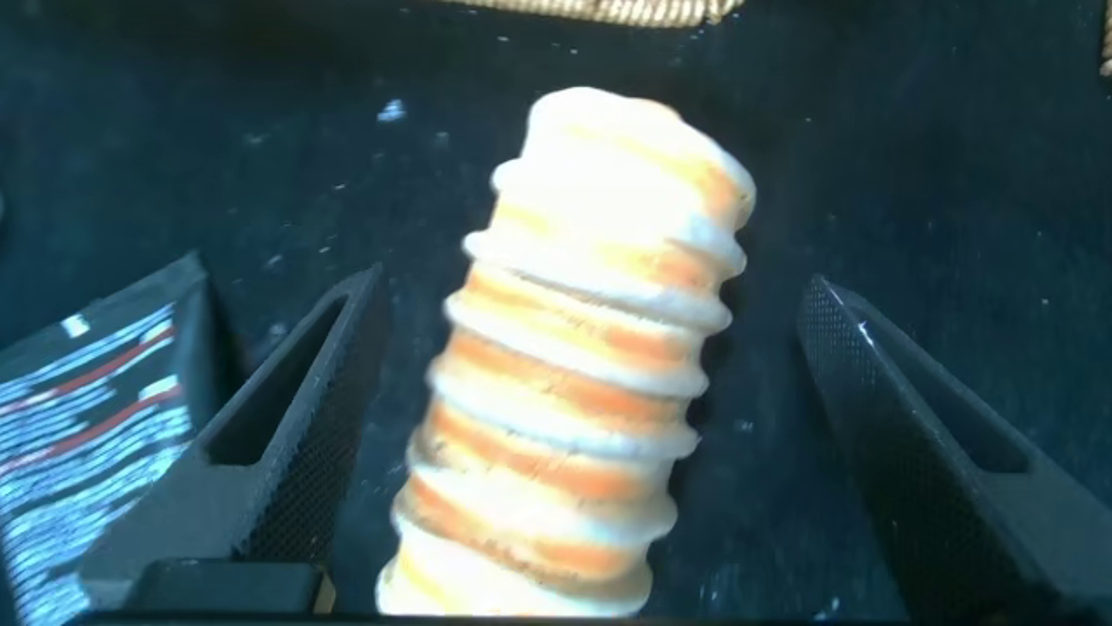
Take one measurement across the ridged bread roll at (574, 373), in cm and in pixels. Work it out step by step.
Actual size ≈ 5.5 cm
Opposite edges: (448, 340), (690, 403)
Size in the image = √((690 - 448)² + (403 - 340)²) = 250 px
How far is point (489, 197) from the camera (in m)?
0.148
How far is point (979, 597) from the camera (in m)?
0.073
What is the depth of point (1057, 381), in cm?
14.3
